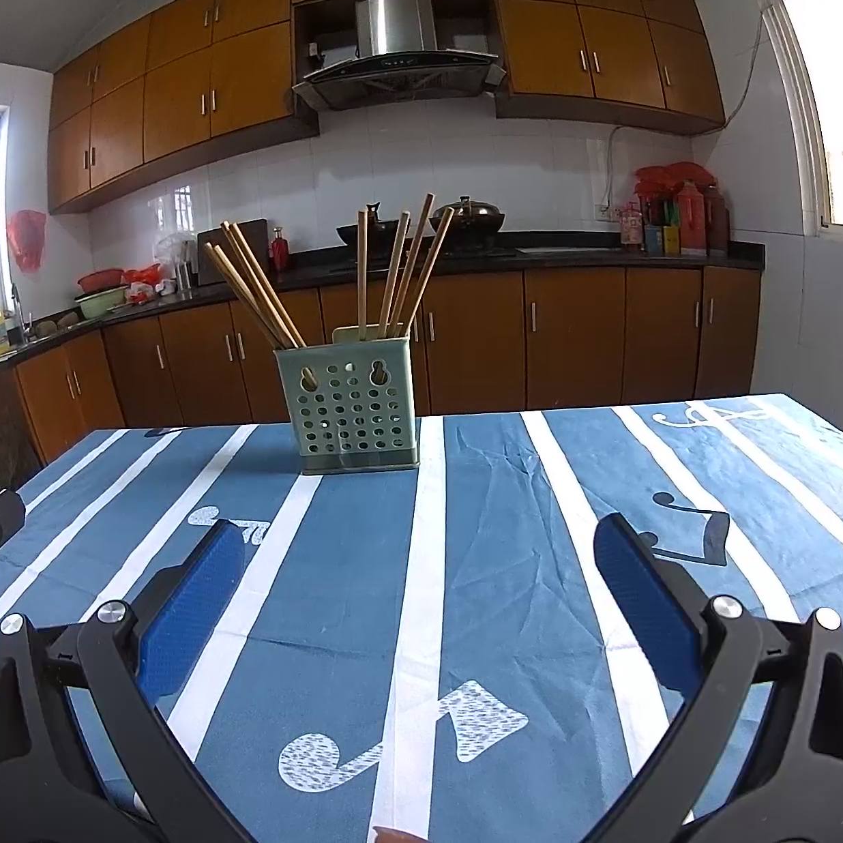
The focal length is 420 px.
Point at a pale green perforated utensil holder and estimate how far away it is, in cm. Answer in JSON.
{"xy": [354, 419], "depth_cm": 43.2}
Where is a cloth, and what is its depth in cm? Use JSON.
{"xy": [422, 656], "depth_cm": 23.1}
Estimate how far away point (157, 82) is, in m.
1.330
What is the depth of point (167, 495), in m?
0.419
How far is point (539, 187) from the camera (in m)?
1.875
